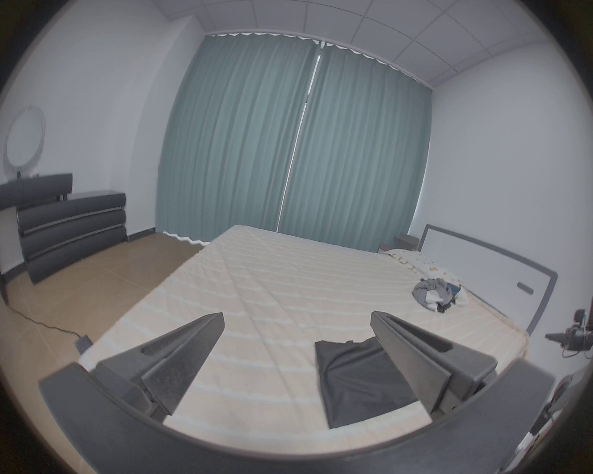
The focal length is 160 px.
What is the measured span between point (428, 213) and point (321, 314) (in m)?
1.895

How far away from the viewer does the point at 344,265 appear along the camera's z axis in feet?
3.424

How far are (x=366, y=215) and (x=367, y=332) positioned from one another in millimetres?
1597

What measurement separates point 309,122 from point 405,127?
47.96 inches

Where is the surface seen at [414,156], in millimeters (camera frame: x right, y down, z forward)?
(1490, -1016, 1603)

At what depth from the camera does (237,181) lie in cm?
165.5

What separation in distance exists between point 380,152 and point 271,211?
1.449 metres

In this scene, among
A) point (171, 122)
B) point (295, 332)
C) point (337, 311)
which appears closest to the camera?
point (295, 332)

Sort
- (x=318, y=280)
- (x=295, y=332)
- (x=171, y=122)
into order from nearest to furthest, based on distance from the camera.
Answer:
(x=295, y=332) < (x=318, y=280) < (x=171, y=122)

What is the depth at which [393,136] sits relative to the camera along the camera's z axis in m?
1.540

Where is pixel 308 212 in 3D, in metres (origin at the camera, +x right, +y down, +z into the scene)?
(0.142, -0.283, 1.780)

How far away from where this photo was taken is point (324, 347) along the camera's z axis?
353mm

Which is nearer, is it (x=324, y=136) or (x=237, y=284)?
(x=237, y=284)

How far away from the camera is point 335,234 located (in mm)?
1853

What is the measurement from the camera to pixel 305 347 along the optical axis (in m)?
0.367

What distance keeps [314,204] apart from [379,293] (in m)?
1.234

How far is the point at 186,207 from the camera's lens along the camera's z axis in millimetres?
1694

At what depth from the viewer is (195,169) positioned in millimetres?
1583

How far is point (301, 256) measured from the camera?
1.029 metres

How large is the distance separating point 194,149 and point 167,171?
45.2 cm

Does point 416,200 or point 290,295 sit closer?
point 290,295

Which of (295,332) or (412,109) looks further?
(412,109)

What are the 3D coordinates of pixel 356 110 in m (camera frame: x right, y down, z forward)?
(0.693, -1.448, 1.468)
